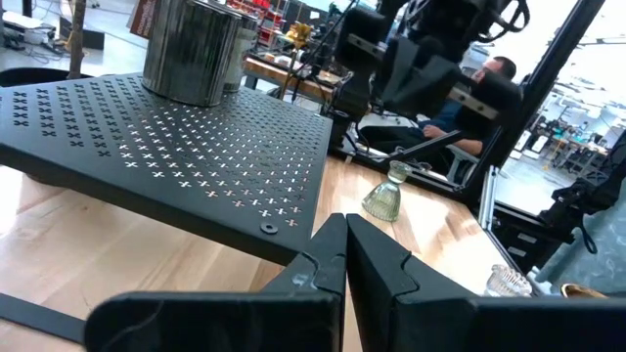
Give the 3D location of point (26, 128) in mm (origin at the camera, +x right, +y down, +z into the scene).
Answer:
(-159, -28, 173)

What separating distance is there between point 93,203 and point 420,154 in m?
0.69

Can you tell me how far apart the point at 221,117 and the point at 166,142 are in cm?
8.1

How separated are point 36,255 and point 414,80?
37.7 cm

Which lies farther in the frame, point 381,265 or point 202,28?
point 202,28

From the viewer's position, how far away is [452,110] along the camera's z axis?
0.34 meters

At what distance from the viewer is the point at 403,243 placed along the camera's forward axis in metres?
0.52

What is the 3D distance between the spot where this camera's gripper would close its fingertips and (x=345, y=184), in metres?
0.56

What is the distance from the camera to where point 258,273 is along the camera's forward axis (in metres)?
0.35

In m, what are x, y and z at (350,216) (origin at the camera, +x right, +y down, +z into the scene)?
(0.011, 0.012, 0.103)

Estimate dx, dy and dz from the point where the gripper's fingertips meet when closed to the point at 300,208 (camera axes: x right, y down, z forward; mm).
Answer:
(-19, 0, 92)

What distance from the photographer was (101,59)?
2.86m

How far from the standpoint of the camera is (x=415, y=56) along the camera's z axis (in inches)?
12.01

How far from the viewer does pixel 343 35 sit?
0.34m

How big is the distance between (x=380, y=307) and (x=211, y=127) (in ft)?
0.76

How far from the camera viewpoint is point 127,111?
23.5 centimetres

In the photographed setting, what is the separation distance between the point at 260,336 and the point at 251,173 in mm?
187

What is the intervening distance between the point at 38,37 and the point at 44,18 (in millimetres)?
613

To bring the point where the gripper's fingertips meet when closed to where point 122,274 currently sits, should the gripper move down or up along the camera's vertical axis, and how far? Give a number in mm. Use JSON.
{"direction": "down", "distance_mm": 70}

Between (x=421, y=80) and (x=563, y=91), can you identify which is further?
(x=563, y=91)

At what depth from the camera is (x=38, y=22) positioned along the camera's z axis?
9.948 feet

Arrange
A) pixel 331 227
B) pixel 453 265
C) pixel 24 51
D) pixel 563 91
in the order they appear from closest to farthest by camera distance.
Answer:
pixel 331 227 < pixel 453 265 < pixel 24 51 < pixel 563 91

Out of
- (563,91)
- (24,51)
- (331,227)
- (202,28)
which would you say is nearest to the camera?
(331,227)

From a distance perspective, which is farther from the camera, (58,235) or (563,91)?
(563,91)

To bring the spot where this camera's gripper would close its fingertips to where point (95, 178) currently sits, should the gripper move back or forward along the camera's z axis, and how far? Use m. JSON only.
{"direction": "forward", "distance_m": 0.050}

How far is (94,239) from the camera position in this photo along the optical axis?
0.32 meters

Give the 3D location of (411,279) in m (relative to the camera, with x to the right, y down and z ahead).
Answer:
(0.019, 0.020, 0.063)
